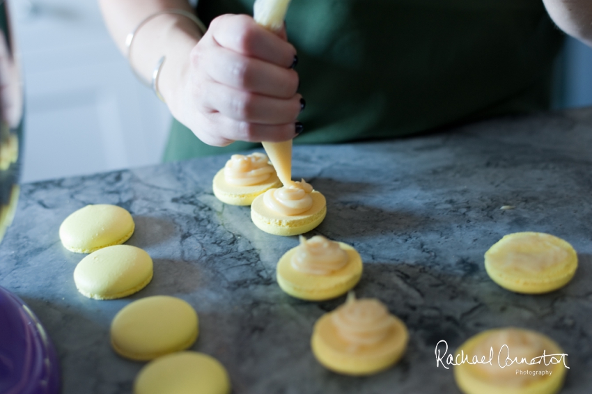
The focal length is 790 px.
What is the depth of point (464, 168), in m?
0.562
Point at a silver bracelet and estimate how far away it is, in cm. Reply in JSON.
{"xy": [161, 59], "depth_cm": 55.8}
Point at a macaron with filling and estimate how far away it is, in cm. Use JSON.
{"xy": [319, 269], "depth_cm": 43.3}
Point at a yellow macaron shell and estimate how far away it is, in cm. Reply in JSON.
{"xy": [359, 353], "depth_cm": 37.9}
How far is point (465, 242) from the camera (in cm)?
47.0
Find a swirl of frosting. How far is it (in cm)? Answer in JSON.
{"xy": [515, 349], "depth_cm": 36.7}
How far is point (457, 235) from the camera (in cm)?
47.7
